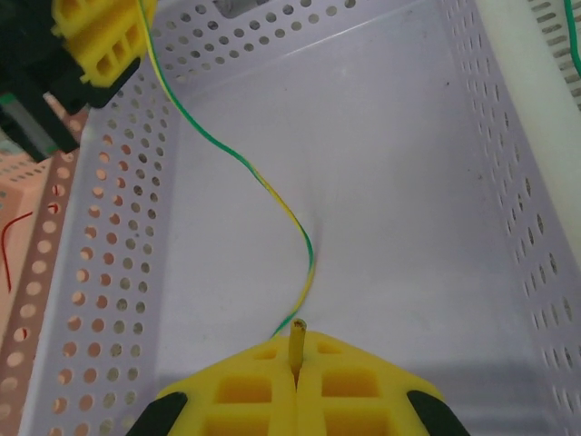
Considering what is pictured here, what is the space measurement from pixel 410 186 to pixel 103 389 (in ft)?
0.743

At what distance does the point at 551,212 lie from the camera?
0.101m

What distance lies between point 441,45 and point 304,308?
198 mm

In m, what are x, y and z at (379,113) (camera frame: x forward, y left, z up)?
(0.244, -0.060, 0.072)

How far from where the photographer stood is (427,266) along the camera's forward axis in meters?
0.197

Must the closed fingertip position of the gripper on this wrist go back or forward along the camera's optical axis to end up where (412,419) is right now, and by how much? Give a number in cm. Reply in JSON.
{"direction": "back", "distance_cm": 3.8}

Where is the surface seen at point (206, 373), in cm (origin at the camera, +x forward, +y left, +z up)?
(7.1, 1.7, -3.1)

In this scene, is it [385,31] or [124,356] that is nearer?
[124,356]

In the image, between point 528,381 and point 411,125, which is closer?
point 528,381

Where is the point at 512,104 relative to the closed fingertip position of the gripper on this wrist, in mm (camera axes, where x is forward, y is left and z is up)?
(18, -69, 71)

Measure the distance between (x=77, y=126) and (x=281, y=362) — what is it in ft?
0.960

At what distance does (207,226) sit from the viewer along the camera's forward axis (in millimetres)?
278

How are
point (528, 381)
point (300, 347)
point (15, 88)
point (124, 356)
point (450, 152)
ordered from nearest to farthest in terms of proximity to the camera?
1. point (300, 347)
2. point (15, 88)
3. point (528, 381)
4. point (450, 152)
5. point (124, 356)

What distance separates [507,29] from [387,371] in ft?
0.370

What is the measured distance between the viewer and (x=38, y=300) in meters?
0.237

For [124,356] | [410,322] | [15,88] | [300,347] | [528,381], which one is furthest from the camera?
[124,356]

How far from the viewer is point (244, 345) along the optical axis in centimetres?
23.0

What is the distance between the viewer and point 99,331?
223 millimetres

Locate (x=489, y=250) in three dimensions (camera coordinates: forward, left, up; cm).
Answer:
(18.6, -10.4, -1.7)

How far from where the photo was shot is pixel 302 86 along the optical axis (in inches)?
11.17

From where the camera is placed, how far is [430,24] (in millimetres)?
249

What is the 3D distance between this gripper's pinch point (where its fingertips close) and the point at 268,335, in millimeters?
139

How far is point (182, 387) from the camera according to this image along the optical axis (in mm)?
66

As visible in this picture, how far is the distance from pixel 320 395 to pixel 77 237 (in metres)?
0.215

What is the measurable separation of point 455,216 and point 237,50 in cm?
22.3

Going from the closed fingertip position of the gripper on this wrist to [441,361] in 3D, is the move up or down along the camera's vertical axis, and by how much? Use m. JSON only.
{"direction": "down", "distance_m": 0.037}
